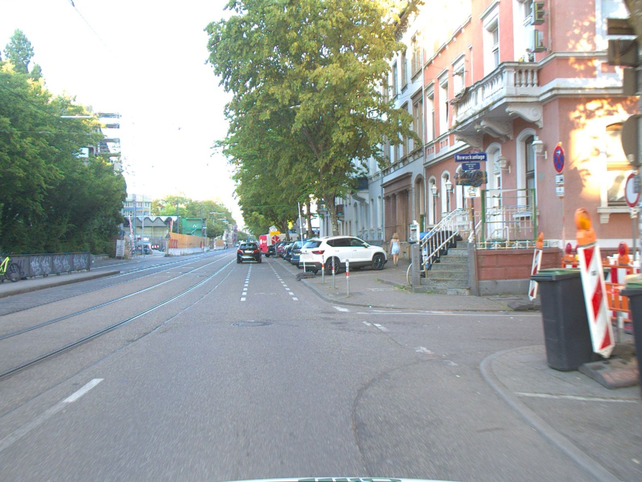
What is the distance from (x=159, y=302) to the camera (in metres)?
16.3

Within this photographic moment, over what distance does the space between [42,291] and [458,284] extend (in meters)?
13.7

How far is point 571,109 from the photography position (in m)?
16.1

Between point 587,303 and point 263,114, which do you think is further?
point 263,114

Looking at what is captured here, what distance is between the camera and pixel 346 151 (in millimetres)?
28110

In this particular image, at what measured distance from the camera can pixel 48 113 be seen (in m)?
45.8

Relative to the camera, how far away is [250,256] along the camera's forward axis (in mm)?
49079

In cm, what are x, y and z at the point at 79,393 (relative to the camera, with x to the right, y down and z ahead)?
(-249, 149, 665)

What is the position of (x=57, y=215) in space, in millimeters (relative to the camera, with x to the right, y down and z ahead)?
(-20817, -1946, 51001)

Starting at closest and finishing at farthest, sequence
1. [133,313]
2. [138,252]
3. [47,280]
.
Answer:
[133,313] < [47,280] < [138,252]

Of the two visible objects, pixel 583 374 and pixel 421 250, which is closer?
pixel 583 374

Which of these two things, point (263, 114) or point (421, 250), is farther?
point (263, 114)

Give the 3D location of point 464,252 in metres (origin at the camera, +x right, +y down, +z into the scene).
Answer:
(3.98, 0.31, 17.96)

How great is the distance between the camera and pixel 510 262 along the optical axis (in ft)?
53.9

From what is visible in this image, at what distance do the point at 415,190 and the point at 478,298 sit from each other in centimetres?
1929

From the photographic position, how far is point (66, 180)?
4696cm

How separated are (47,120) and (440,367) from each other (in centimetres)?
4218

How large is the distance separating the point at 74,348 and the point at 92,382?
2.52 metres

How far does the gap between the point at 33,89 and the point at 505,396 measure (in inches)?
1838

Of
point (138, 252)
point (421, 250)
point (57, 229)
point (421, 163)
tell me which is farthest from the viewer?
point (138, 252)

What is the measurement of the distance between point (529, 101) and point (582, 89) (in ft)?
5.35

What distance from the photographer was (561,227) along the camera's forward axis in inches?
657

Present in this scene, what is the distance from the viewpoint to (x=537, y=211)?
1773 centimetres
